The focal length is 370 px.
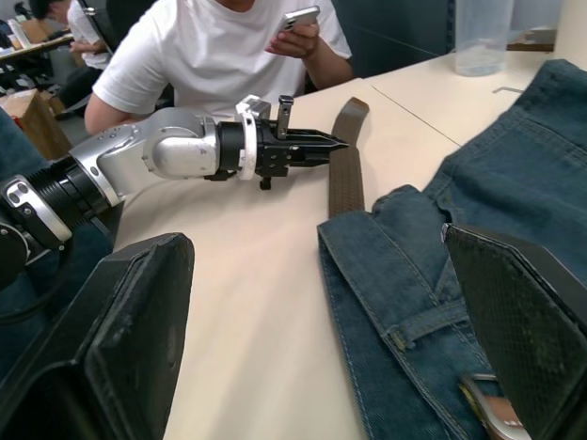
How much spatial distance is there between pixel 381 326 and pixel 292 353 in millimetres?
63

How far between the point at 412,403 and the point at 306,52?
652 mm

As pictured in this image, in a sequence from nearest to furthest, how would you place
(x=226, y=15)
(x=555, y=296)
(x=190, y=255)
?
(x=555, y=296) < (x=190, y=255) < (x=226, y=15)

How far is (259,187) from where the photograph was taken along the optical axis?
16.67 inches

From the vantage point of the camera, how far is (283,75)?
805mm

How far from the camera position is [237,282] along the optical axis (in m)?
0.313

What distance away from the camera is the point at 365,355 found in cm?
22.8

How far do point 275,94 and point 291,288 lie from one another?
61.8cm

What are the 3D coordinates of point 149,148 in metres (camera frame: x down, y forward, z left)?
(-0.064, 0.323, 0.128)

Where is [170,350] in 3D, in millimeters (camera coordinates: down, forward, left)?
(27, 75, 25)

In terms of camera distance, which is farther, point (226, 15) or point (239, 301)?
point (226, 15)

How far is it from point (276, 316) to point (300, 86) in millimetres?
676

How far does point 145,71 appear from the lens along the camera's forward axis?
2.317 ft

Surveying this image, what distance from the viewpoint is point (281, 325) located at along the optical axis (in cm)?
27.0

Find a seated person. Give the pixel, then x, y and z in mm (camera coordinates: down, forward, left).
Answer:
(223,54), at (-341, 744, 144)

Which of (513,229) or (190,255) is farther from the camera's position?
(513,229)

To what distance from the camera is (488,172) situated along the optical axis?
343mm

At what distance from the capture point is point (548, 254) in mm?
71
